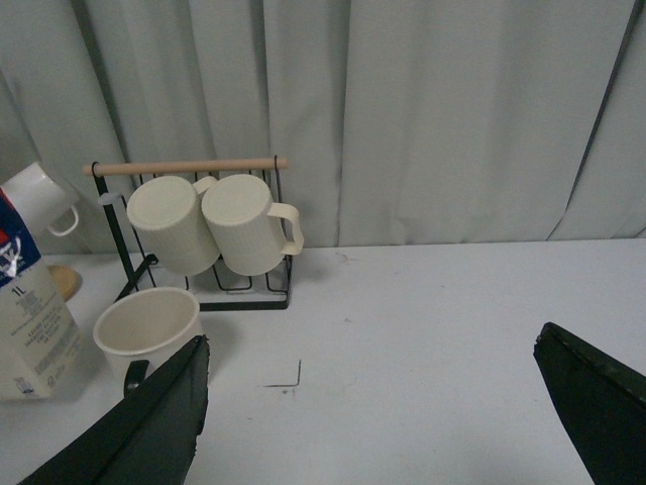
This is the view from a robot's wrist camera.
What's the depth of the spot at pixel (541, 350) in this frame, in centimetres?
10 cm
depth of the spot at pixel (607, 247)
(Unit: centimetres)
63 cm
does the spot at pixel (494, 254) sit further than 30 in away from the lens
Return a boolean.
false
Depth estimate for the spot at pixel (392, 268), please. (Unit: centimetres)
59 cm
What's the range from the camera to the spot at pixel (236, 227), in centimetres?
42 cm
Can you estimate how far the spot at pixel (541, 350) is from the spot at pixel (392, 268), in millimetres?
498 mm
